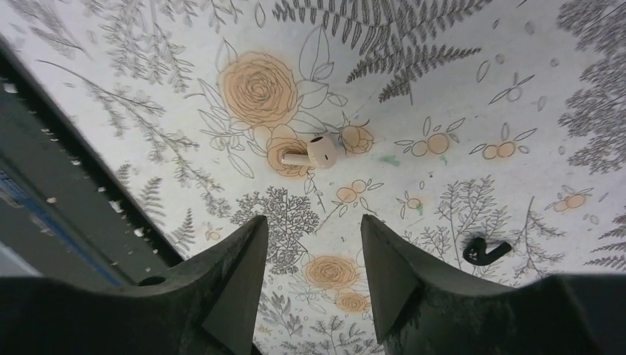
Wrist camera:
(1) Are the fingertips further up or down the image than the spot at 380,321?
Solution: The fingertips are further up in the image.
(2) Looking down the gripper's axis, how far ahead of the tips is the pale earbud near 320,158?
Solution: 1.5 inches or so.
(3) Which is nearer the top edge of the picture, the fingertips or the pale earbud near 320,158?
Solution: The pale earbud near 320,158 is closer to the top edge than the fingertips.
